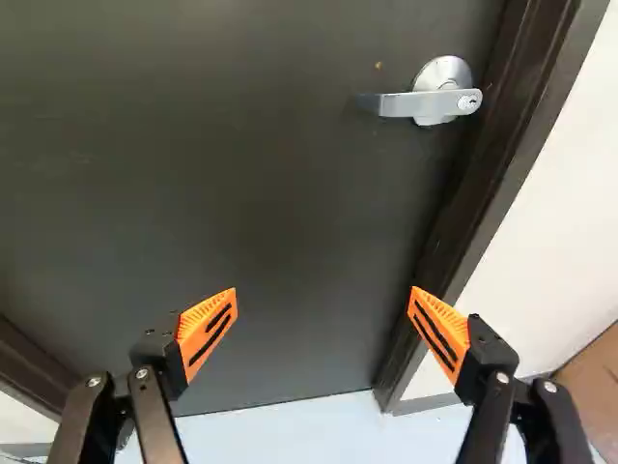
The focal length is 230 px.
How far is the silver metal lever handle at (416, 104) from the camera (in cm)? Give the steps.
True span ≈ 13.6 cm
Opposite edges: (362, 107), (481, 101)
Span in the image = sqrt((481 - 362)^2 + (107 - 101)^2) = 119 px
Distance = focal length * true span / span in the image = 230 * 13.6 / 119 = 26.3 cm
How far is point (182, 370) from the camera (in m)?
0.120
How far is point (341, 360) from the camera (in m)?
0.730
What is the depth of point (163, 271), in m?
0.443
